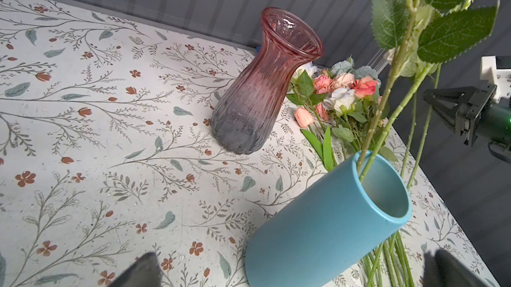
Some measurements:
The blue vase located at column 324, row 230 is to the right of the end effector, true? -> yes
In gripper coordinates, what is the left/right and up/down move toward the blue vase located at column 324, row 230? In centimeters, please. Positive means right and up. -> [3.1, -12.2]
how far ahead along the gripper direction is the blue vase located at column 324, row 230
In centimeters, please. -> 12.1
